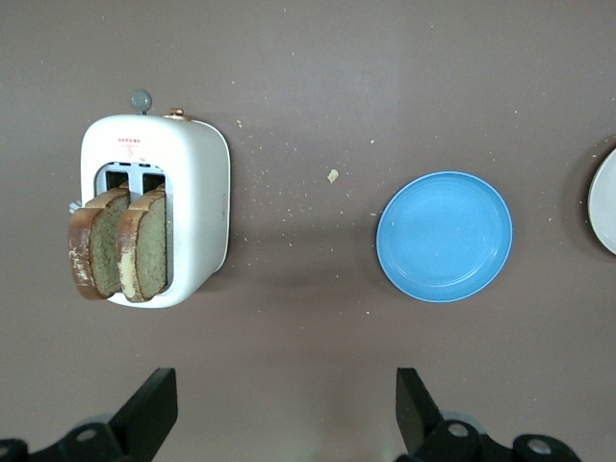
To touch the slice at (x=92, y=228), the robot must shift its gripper 19.7 cm to the left, 5.2 cm up and 19.1 cm forward.
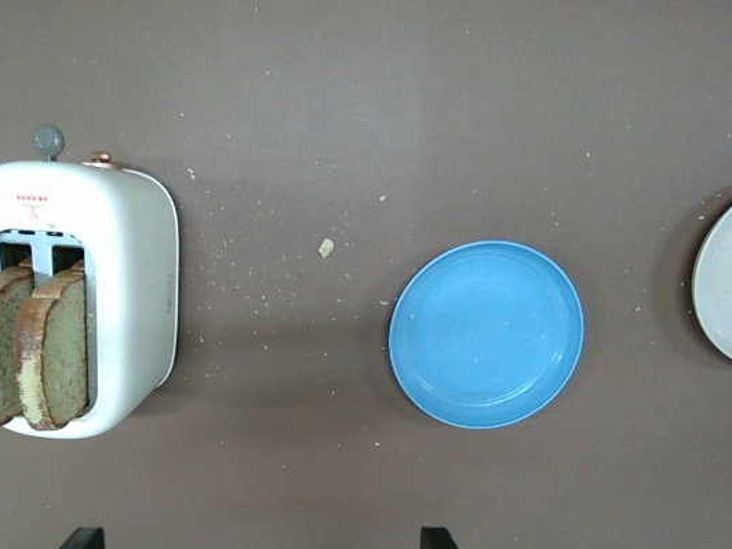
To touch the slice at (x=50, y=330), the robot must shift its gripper 15.5 cm to the left, 5.0 cm up and 19.5 cm forward.
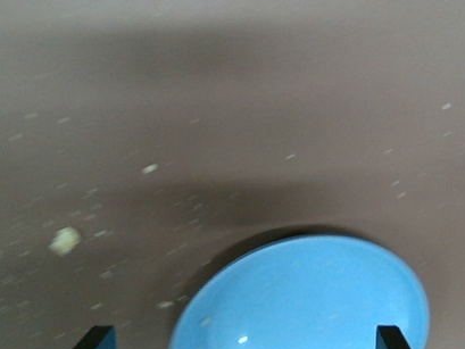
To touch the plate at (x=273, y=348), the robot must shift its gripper 0.8 cm to the right, 10.0 cm down and 18.2 cm forward.
